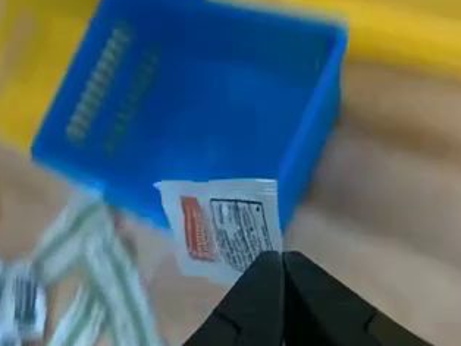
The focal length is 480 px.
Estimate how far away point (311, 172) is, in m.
0.25
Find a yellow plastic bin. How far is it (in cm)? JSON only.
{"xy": [2, 57], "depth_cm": 37.8}
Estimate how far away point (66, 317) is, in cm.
30.1
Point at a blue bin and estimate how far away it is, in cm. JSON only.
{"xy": [197, 100], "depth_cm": 29.2}
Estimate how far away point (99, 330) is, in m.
0.29
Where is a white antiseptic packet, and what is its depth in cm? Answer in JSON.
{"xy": [223, 217], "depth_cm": 13.1}
